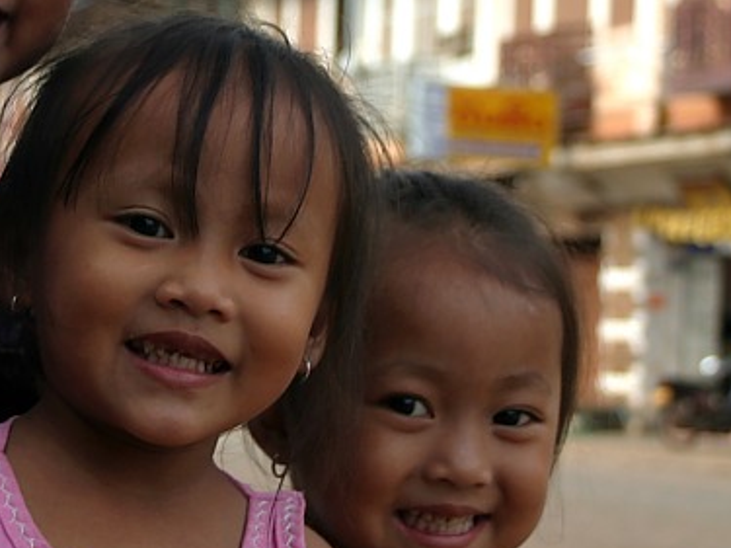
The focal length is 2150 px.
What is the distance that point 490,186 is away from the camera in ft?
7.74

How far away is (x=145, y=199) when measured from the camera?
1.76 metres

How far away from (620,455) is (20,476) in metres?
20.1

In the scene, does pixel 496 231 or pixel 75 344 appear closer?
pixel 75 344

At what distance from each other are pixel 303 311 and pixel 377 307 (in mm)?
351

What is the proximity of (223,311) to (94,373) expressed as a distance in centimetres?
11

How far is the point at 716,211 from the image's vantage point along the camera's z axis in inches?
964

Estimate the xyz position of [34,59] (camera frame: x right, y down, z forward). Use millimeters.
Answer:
(-293, -189, 1887)

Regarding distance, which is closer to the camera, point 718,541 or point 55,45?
point 55,45

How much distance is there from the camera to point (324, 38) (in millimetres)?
28181

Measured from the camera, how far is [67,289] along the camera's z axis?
1.74 meters

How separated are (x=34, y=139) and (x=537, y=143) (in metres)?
19.1

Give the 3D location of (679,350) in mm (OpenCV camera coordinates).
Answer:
(3732, 898, 25903)

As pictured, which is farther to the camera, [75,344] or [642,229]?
[642,229]

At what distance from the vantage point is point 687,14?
23230 millimetres

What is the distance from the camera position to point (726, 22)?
2270 cm

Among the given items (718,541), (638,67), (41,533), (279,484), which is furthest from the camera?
(638,67)

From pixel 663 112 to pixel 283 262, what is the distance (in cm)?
2288

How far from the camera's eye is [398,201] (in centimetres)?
224

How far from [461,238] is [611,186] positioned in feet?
78.9

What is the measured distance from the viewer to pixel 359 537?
2124mm

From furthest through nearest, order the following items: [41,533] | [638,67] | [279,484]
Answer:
1. [638,67]
2. [279,484]
3. [41,533]

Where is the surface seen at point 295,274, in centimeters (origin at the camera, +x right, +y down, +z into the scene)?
(-6, 0, 180)
